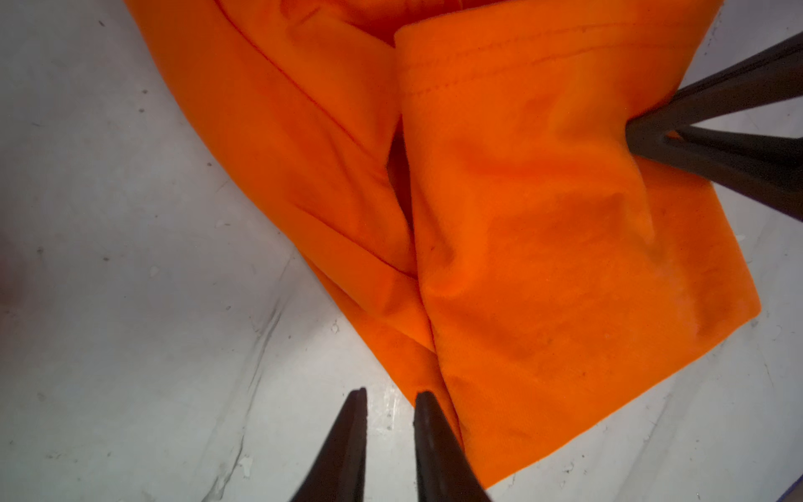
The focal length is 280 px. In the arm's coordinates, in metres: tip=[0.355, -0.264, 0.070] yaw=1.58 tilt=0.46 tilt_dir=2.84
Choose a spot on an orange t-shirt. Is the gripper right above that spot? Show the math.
Orange t-shirt: at (536, 277)
Where the gripper would land: (381, 351)
Offset right in the picture ≈ 0.066 m
Offset up in the picture ≈ 0.036 m
Picture right, in the arm's axes = (cos(yaw), sin(yaw)) = (cos(1.58), sin(1.58)) = (-0.009, 1.000)
Picture up, in the arm's axes = (-sin(yaw), cos(yaw)) = (-1.000, -0.009)
Move = offset right * picture right + offset up * picture up = 0.066 * (-0.009, 1.000) + 0.036 * (-1.000, -0.009) = (-0.037, 0.066) m
Goal = tip + move = (0.355, -0.264) + (-0.037, 0.066) = (0.318, -0.198) m
Length of the move = sqrt((-0.037)^2 + 0.066^2) = 0.076 m
Lined up (within 0.02 m)? 0.076 >= 0.02, so no
